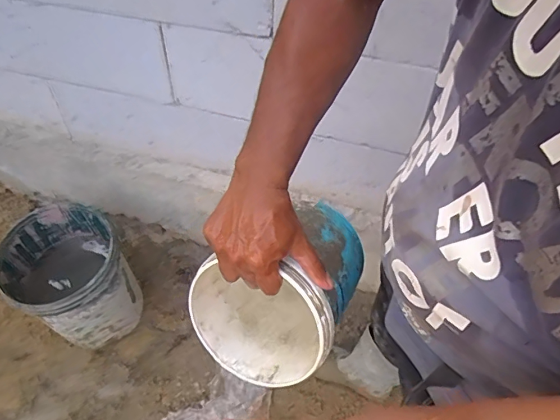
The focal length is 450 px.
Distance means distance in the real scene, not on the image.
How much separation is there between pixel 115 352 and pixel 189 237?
0.399 m

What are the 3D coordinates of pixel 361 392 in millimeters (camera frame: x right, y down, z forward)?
(220, 498, 1239)

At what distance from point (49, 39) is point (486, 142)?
0.978 meters

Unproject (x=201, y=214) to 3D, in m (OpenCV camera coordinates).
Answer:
(-0.226, 0.014, 1.270)

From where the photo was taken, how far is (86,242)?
1.262 meters

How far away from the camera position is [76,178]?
1.288 metres

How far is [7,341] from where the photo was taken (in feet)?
4.191

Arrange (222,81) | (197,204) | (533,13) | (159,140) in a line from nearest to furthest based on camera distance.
(533,13) → (222,81) → (159,140) → (197,204)

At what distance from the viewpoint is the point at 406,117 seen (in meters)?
0.875

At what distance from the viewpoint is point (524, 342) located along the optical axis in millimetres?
324

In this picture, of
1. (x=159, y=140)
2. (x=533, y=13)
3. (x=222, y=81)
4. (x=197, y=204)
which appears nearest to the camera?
(x=533, y=13)

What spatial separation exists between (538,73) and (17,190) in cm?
154.2

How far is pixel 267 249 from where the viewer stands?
0.448 m

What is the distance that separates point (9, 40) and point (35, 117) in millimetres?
224

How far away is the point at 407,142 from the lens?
3.001 ft

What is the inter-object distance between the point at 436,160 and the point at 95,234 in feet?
3.632

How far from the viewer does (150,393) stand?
1.228 m

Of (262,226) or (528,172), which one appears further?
(262,226)

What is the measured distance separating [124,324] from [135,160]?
18.34 inches

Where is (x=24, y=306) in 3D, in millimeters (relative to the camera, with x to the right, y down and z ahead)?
(-586, 223, 994)

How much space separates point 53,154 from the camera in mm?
1235

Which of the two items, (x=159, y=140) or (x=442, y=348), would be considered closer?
(x=442, y=348)

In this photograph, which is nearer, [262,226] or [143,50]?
[262,226]
